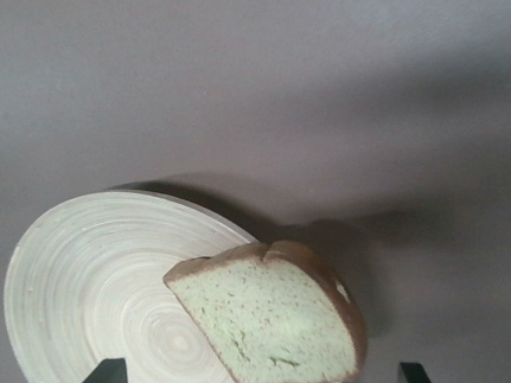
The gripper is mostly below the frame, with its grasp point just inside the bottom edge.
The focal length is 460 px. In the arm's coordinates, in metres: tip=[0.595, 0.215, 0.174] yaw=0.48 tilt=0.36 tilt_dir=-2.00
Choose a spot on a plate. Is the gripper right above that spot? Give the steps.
Plate: pixel (87, 298)
Spot straight below the gripper: (351, 209)
Offset right in the image ≈ -0.232 m
Offset up in the image ≈ -0.100 m
Image right, in the arm's axes = (cos(yaw), sin(yaw)) = (cos(0.48), sin(0.48)) = (0.887, 0.462)
Image up, in the arm's axes = (-sin(yaw), cos(yaw)) = (-0.462, 0.887)
Move = offset right × image right + offset up × image up = -0.232 × (0.887, 0.462) + (-0.100) × (-0.462, 0.887) = (-0.160, -0.196) m
Target = tip + move = (0.595, 0.215) + (-0.160, -0.196) = (0.435, 0.019) m
Length of the move = √((-0.160)² + (-0.196)²) = 0.253 m
Lined up (within 0.02 m)? 0.253 ≥ 0.02, so no
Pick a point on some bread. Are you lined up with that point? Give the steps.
Bread: pixel (276, 316)
Spot straight below the gripper: (351, 209)
Offset right in the image ≈ -0.039 m
Offset up in the image ≈ -0.061 m
Image right, in the arm's axes = (cos(yaw), sin(yaw)) = (cos(0.48), sin(0.48)) = (0.887, 0.462)
Image up, in the arm's axes = (-sin(yaw), cos(yaw)) = (-0.462, 0.887)
Move = offset right × image right + offset up × image up = -0.039 × (0.887, 0.462) + (-0.061) × (-0.462, 0.887) = (-0.006, -0.072) m
Target = tip + move = (0.595, 0.215) + (-0.006, -0.072) = (0.589, 0.143) m
Length of the move = √((-0.006)² + (-0.072)²) = 0.072 m
Lined up (within 0.02 m)? 0.072 ≥ 0.02, so no
